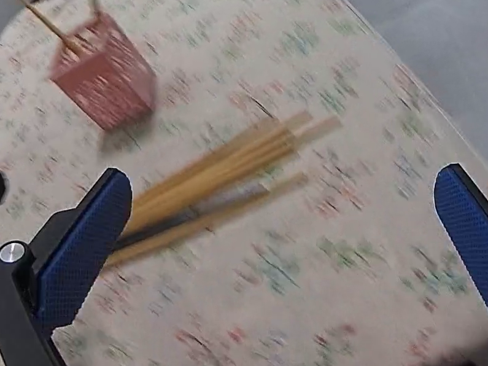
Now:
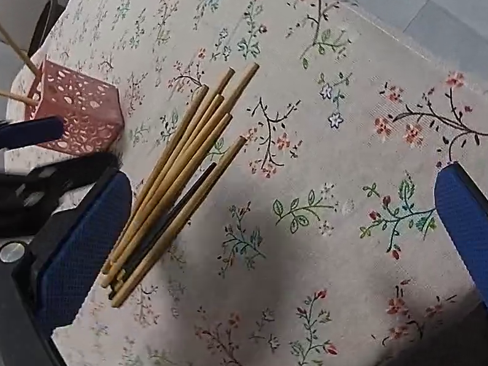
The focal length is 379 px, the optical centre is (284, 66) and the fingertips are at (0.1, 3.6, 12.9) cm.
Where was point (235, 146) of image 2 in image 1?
[292, 179]
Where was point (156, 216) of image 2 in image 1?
[173, 212]
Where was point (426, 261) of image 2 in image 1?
[454, 317]
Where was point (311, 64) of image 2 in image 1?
[394, 139]
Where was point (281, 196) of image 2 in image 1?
[332, 236]
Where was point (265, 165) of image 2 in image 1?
[322, 206]
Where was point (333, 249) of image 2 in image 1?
[374, 293]
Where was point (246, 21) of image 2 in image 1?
[335, 78]
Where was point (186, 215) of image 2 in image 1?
[210, 222]
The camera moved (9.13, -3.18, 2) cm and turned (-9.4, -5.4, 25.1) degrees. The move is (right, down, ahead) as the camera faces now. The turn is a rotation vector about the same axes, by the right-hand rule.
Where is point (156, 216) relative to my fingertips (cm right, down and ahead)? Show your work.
In image 1: (173, 212)
Lens distortion: too large to triangulate
Depth by eye ~ 28.4 cm
Right of the camera ~ -10.6 cm
Down from the camera ~ 12.4 cm
From the fingertips = (right, down, depth) - fingertips = (-10.6, 12.4, 28.4) - (0.1, 3.6, 12.9) = (-10.7, 8.8, 15.5) cm
Between the fingers? no
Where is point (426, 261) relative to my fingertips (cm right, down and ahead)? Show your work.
In image 1: (454, 317)
Lens distortion: too large to triangulate
Depth by eye ~ 14.9 cm
Right of the camera ~ 6.6 cm
Down from the camera ~ 9.0 cm
From the fingertips = (right, down, depth) - fingertips = (6.6, 9.0, 14.9) - (0.1, 3.6, 12.9) = (6.5, 5.4, 2.0) cm
Between the fingers? no
